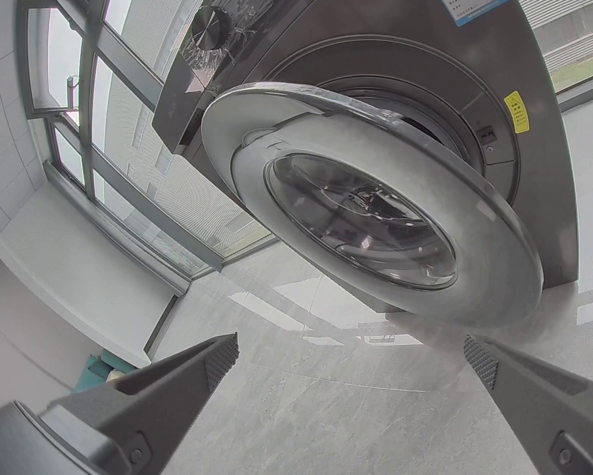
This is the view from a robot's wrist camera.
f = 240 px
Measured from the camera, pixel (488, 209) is 0.10 m away.
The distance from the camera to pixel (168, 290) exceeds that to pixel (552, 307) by 3.11 m.
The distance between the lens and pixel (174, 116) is 0.40 m.
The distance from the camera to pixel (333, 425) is 0.63 m.
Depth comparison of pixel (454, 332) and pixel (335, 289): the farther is pixel (335, 289).
